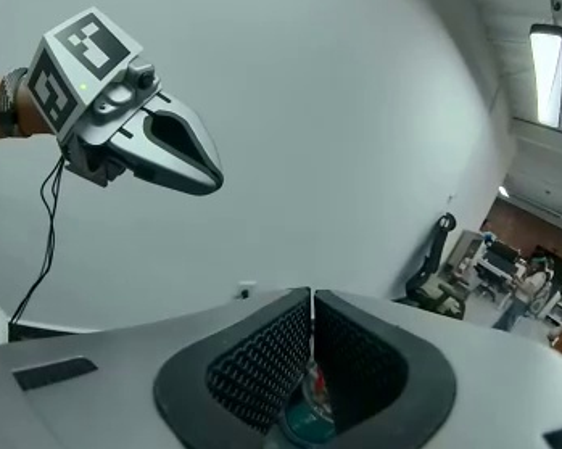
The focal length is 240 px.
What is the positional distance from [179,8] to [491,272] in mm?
6679

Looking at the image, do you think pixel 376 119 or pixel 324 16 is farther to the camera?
pixel 376 119

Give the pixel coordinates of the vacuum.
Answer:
(311,407)

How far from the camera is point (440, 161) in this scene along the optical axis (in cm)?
154.4

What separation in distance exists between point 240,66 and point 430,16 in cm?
109.7

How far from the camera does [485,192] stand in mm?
2484

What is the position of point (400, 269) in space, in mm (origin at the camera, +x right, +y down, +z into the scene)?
(1067, 445, 2100)

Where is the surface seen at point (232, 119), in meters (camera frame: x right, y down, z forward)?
(-0.174, -0.353, 0.786)

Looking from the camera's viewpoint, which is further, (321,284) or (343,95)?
(321,284)

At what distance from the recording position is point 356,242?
151.0cm

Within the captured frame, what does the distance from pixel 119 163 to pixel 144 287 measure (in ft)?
3.10

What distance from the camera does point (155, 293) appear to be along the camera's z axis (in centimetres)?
103.2

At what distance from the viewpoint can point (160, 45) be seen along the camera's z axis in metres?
0.56

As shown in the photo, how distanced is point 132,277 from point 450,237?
115.11 inches

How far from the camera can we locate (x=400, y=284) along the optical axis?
229.2 cm

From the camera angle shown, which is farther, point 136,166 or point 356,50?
point 356,50

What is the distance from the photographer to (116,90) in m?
0.17

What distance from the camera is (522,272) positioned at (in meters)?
3.75
